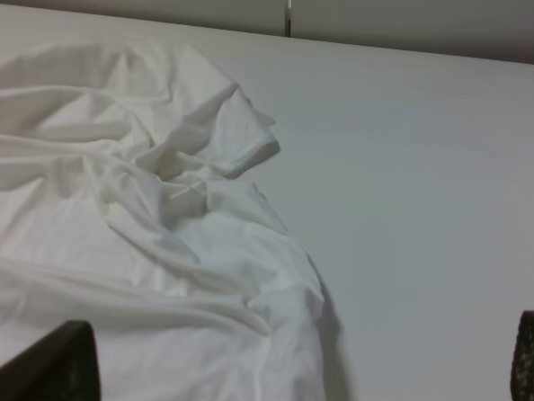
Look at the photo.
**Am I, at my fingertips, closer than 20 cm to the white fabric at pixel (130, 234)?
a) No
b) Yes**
a

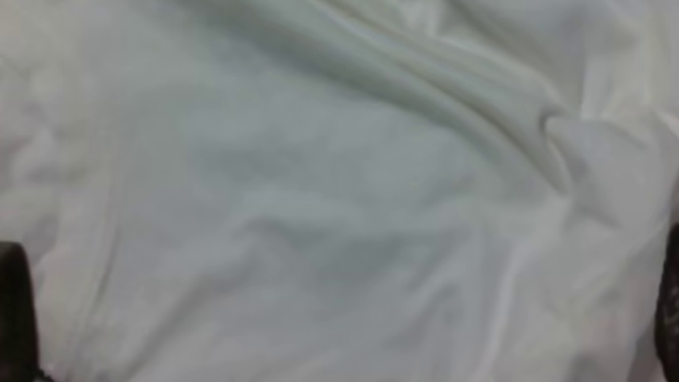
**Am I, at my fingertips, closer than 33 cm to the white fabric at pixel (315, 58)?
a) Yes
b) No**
a

